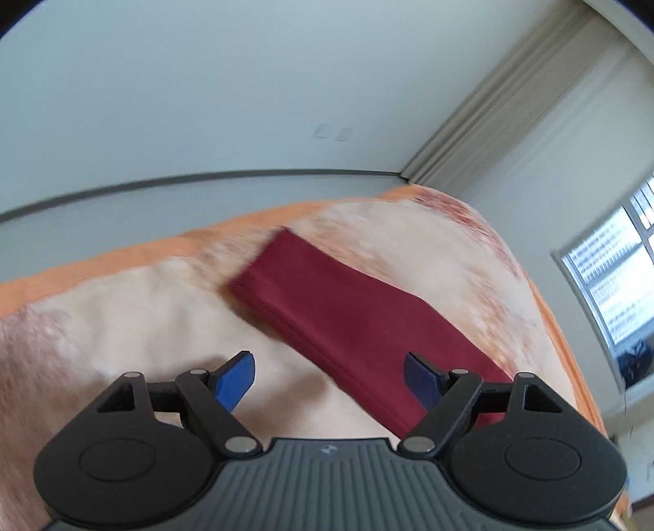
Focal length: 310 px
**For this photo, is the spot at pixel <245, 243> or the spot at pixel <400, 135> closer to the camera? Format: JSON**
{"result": "spot at pixel <245, 243>"}

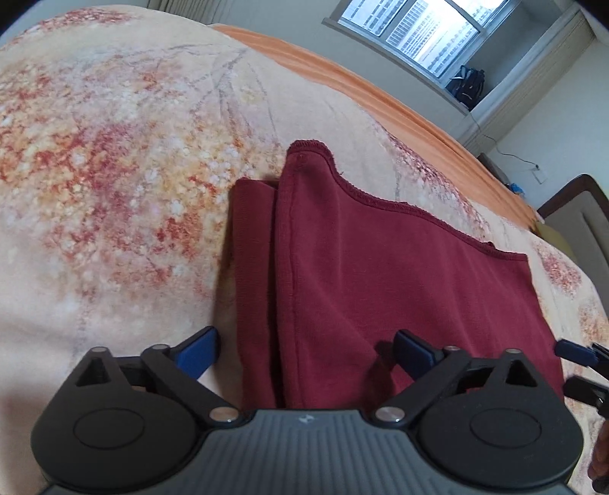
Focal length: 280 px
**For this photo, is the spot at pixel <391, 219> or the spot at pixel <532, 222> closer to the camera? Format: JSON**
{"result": "spot at pixel <391, 219>"}

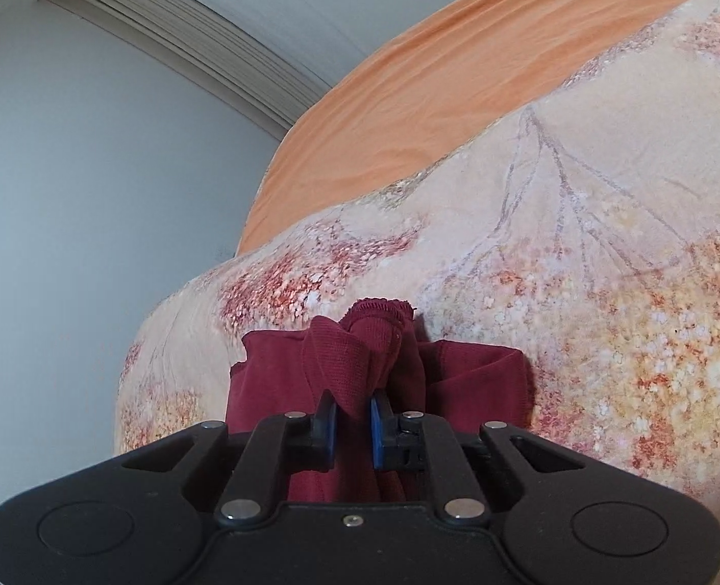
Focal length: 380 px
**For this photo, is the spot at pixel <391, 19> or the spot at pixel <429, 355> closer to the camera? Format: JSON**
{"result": "spot at pixel <429, 355>"}

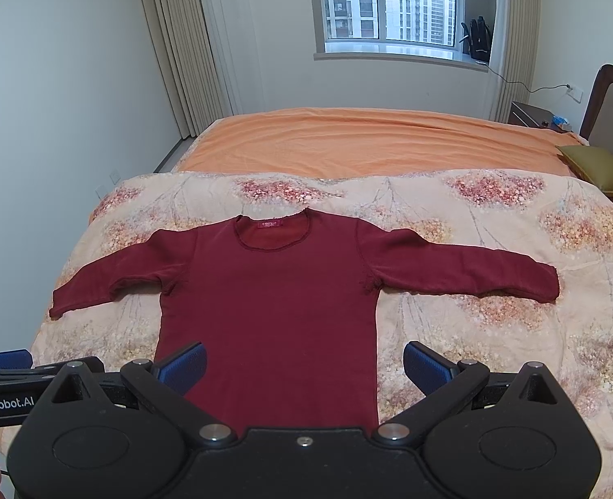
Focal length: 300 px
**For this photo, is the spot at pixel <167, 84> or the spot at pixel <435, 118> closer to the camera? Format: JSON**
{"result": "spot at pixel <435, 118>"}

